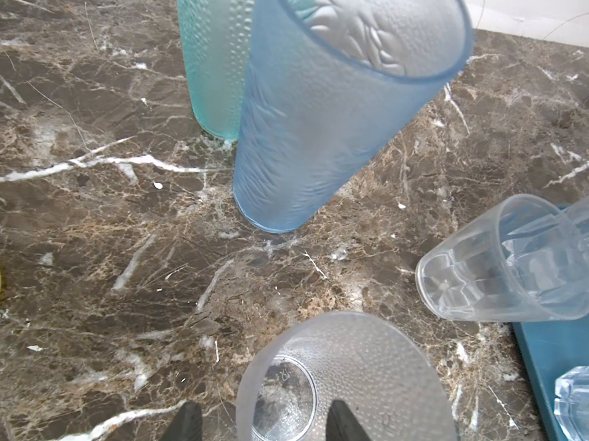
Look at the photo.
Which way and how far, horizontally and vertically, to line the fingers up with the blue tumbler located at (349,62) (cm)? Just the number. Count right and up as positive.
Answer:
+2.7, +9.7
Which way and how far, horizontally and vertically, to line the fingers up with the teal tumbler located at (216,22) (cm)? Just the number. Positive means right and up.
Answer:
-2.4, +12.1
